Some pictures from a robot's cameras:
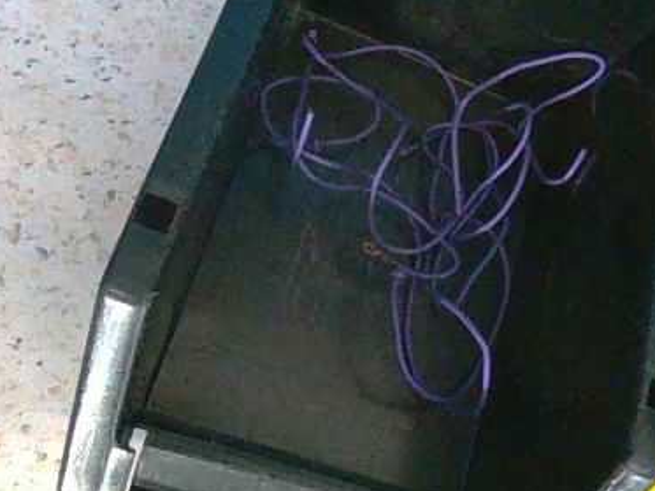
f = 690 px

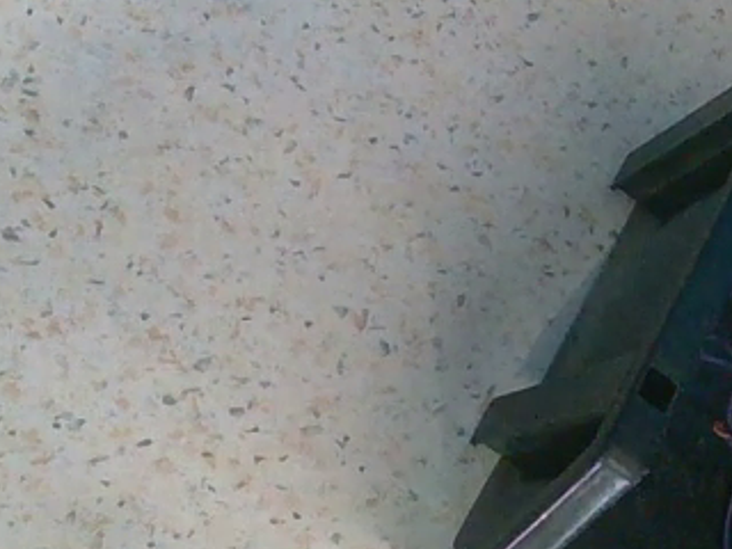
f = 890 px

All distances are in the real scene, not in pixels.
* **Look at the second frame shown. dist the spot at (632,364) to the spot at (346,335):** 3.3 inches
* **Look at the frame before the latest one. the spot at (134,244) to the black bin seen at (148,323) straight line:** 0.6 inches
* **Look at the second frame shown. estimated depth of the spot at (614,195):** 10.5 inches
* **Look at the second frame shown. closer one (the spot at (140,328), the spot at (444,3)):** the spot at (140,328)
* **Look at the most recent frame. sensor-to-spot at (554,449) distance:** 7.7 inches
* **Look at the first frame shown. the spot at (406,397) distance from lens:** 8.2 inches
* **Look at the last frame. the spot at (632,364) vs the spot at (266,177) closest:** the spot at (632,364)
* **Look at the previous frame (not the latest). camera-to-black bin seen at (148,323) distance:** 5.1 inches
